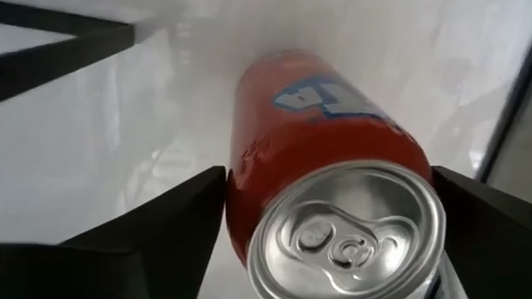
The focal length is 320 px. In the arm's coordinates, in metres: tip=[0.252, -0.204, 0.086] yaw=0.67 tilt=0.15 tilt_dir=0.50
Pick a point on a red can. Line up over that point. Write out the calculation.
Red can: at (319, 141)
Going straight down, the gripper lands at: (322, 179)
Error right in the image ≈ -0.007 m
Error up in the image ≈ 0.026 m
Image right, in the arm's axes = (cos(yaw), sin(yaw)) = (cos(0.67), sin(0.67)) = (0.784, 0.621)
Image up, in the arm's axes = (-sin(yaw), cos(yaw)) = (-0.621, 0.784)
Move = error right × image right + error up × image up = -0.007 × (0.784, 0.621) + 0.026 × (-0.621, 0.784) = (-0.022, 0.016) m
Target = tip + move = (0.252, -0.204) + (-0.022, 0.016) = (0.230, -0.188) m
Distance to move = √((-0.022)² + 0.016²) = 0.027 m
Already lined up (within 0.02 m)? 0.027 ≥ 0.02, so no
